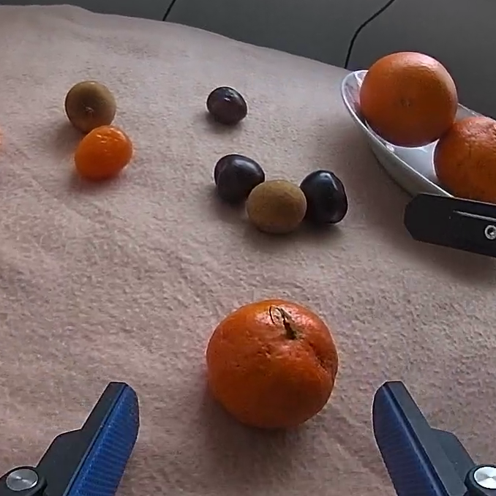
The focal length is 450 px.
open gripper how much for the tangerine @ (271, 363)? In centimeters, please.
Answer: 4.0 centimeters
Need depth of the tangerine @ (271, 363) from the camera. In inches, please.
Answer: 4.9 inches
